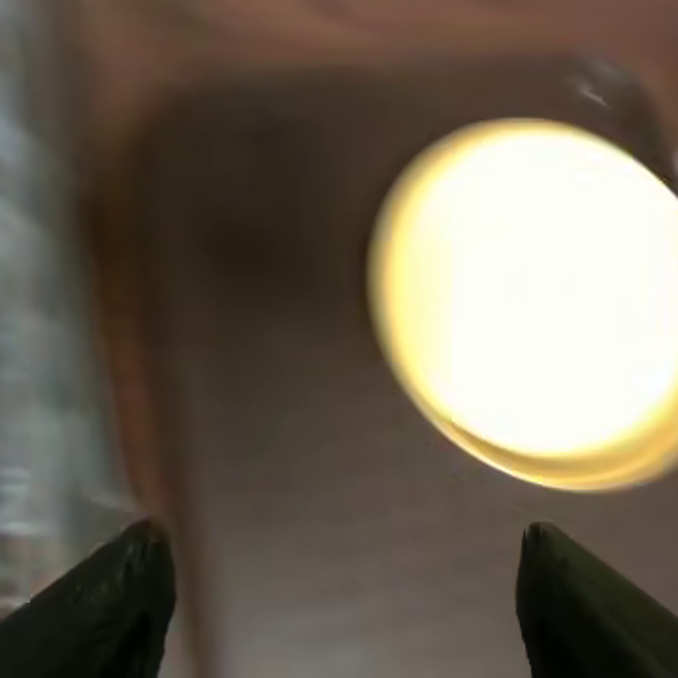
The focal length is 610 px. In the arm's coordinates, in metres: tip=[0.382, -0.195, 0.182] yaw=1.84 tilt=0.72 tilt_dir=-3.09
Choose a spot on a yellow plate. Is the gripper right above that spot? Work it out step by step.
Yellow plate: at (550, 300)
Where the gripper would land: (255, 513)
Error right in the picture ≈ 0.149 m
Error up in the picture ≈ 0.106 m
Picture right, in the arm's axes = (cos(yaw), sin(yaw)) = (cos(1.84), sin(1.84)) = (-0.266, 0.964)
Picture up, in the arm's axes = (-sin(yaw), cos(yaw)) = (-0.964, -0.266)
Move = error right · picture right + error up · picture up = 0.149 · (-0.266, 0.964) + 0.106 · (-0.964, -0.266) = (-0.142, 0.115) m
Target = tip + move = (0.382, -0.195) + (-0.142, 0.115) = (0.240, -0.080) m
Distance to move = √((-0.142)² + 0.115²) = 0.183 m
Lined up (within 0.02 m)? 0.183 ≥ 0.02, so no
